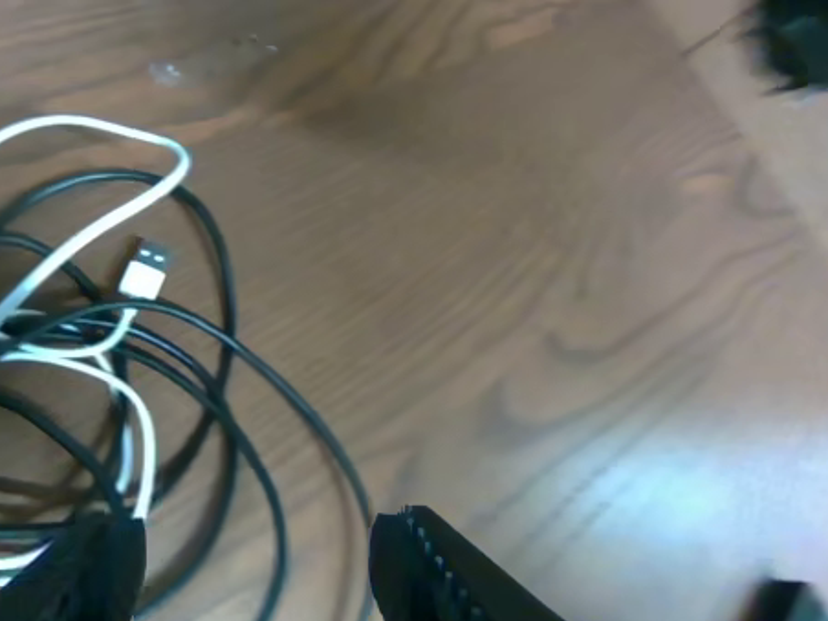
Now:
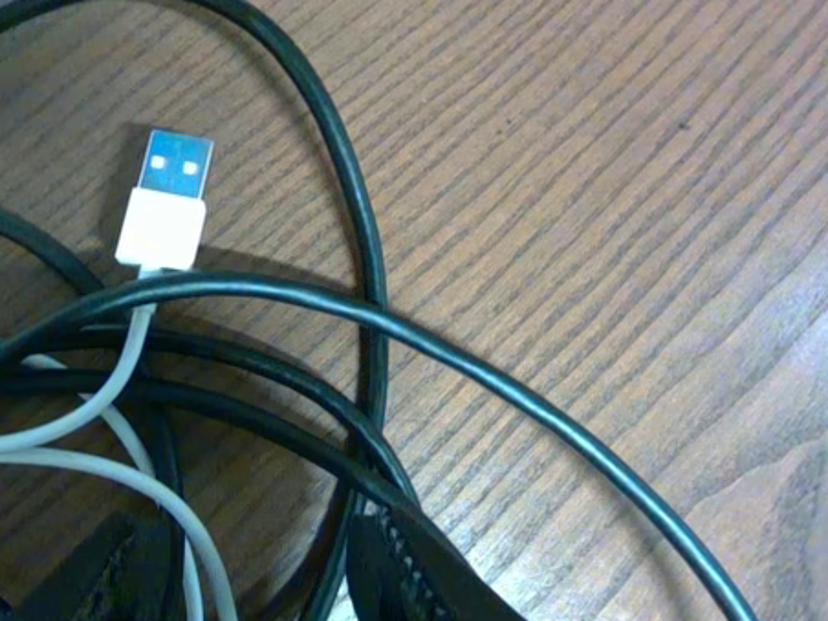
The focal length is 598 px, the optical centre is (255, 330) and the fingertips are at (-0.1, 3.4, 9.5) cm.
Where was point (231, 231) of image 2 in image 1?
[171, 293]
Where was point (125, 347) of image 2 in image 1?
[119, 325]
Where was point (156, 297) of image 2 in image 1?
[138, 306]
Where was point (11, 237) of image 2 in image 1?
[68, 272]
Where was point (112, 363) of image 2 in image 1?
[110, 331]
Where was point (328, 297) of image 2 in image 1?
[212, 329]
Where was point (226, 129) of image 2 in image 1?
[176, 248]
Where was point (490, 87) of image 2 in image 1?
[297, 261]
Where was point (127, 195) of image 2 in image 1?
[127, 263]
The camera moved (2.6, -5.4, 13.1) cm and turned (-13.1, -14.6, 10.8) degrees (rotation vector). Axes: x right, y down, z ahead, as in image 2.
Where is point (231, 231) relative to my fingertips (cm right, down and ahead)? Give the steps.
Same point in image 1: (171, 293)
Lens distortion: small
Without the rotation = (171, 293) rotated by (13.1, 14.6, -10.8) degrees = (305, 155)
Disparity in y = 155 - 231 = -76 px
Pixels from centre = 155 - 330 = -175 px
Depth = (focal length * move down - pixels from centre * move ahead) / disparity = (598 * (-5.4) - (-175) * 13.1) / (-76) = (-3229.2 - (-2292.5)) / (-76) = -936.7 / (-76) = 12.3 cm
Right of the camera = (x - centre x) * depth / focal length = (231 - 255) * 12.3 / 598 = -0.5 cm
Down from the camera = (y - centre y) * depth / focal length = (231 - 330) * 12.3 / 598 = -2.0 cm
Offset = (right, down, depth) - fingertips = (-0.5, -2.0, 12.3) - (-0.1, 3.4, 9.5) = (-0.4, -5.4, 2.8) cm
Between the fingers? no
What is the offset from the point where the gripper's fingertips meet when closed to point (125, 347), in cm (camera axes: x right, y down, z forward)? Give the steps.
Same point in image 1: (119, 325)
Lens distortion: small
Without the rotation = (119, 325) rotated by (13.1, 14.6, -10.8) degrees = (260, 199)
Disparity in y = 199 - 347 = -148 px
Pixels from centre = 199 - 330 = -131 px
Depth = (focal length * move down - pixels from centre * move ahead) / disparity = (598 * (-5.4) - (-131) * 13.1) / (-148) = (-3229.2 - (-1716.1)) / (-148) = -1513.1 / (-148) = 10.2 cm
Right of the camera = (x - centre x) * depth / focal length = (125 - 255) * 10.2 / 598 = -2.2 cm
Down from the camera = (y - centre y) * depth / focal length = (347 - 330) * 10.2 / 598 = 0.3 cm
Offset = (right, down, depth) - fingertips = (-2.2, 0.3, 10.2) - (-0.1, 3.4, 9.5) = (-2.1, -3.1, 0.7) cm
Between the fingers? no
